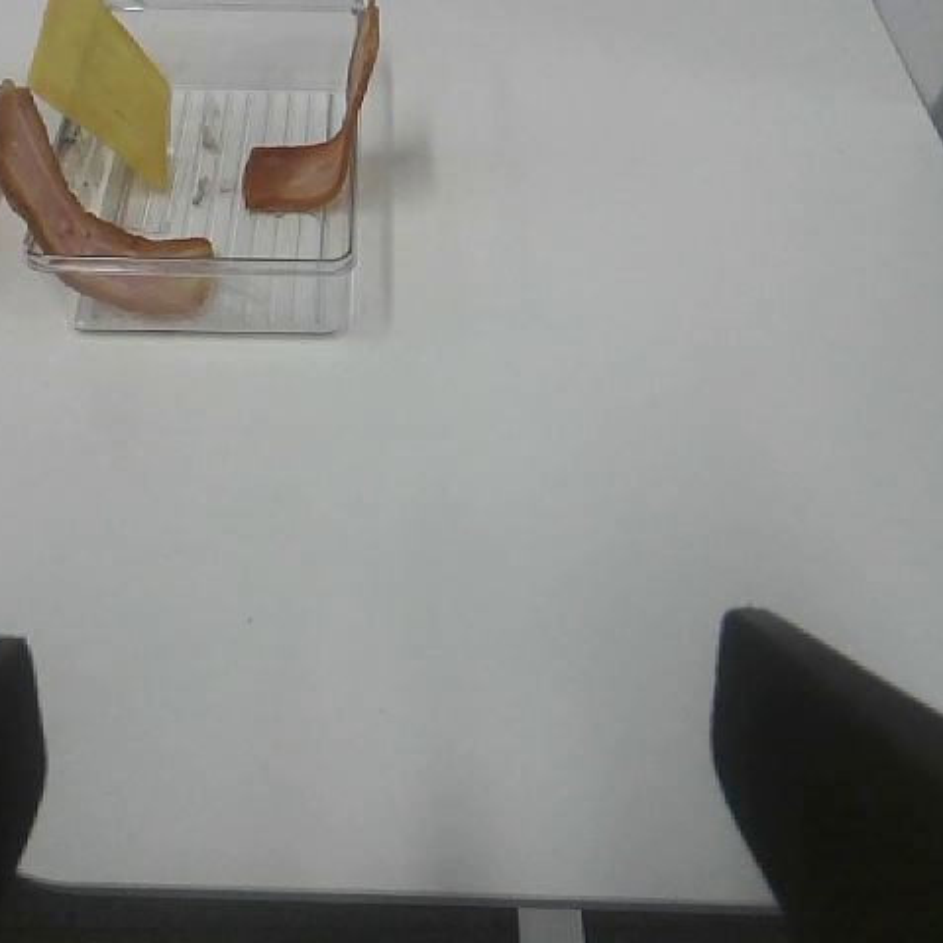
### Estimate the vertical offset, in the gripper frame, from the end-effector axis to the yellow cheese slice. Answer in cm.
Up: 6.5 cm.

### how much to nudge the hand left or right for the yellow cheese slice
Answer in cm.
Left: 11.5 cm.

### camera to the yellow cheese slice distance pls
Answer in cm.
~45.4 cm.

